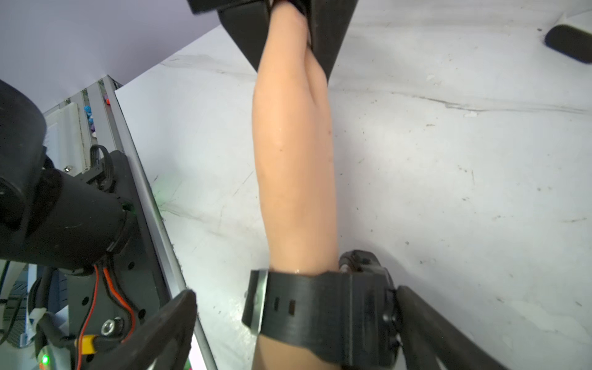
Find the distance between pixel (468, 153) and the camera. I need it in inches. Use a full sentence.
Measured from the camera, pixel (468, 153) is 6.5 inches away.
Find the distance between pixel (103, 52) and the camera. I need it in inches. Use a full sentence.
Measured from the camera, pixel (103, 52) is 13.8 inches away.
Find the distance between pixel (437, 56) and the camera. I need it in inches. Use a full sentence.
Measured from the camera, pixel (437, 56) is 8.8 inches away.
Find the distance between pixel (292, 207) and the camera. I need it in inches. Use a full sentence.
Measured from the camera, pixel (292, 207) is 3.4 inches away.
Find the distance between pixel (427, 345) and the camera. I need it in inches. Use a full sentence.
Measured from the camera, pixel (427, 345) is 2.9 inches away.
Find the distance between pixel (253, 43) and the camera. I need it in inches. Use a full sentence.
Measured from the camera, pixel (253, 43) is 3.8 inches away.
